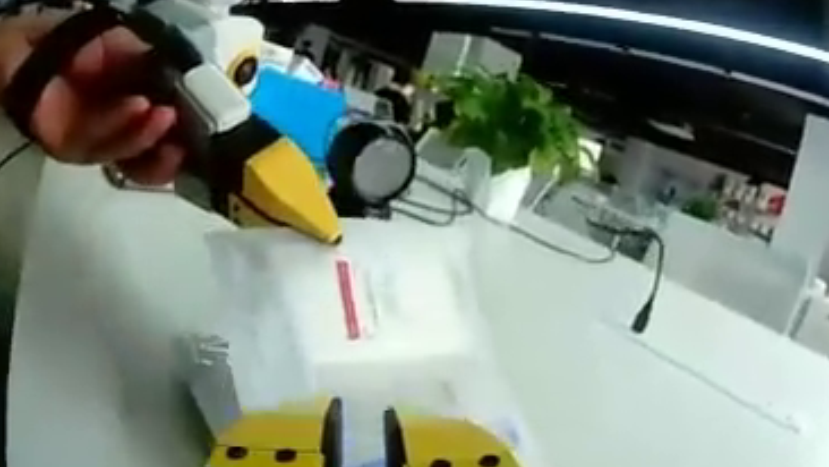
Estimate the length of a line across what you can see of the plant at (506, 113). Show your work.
Actual size ≈ 20.0 cm
Opposite edges: (503, 172), (508, 77)
Size in the image = √((508 - 503)² + (172 - 77)²) = 95 px
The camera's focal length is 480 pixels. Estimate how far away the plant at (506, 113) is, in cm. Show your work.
Depth = focal length · actual size / size in the image = 480 · 20.0 / 95 = 101.1 cm
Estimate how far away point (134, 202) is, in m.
0.41
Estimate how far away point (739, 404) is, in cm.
34.3
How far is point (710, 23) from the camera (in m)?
3.10
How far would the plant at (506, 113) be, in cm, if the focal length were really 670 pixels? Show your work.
Depth = focal length · actual size / size in the image = 670 · 20.0 / 95 = 141.1 cm
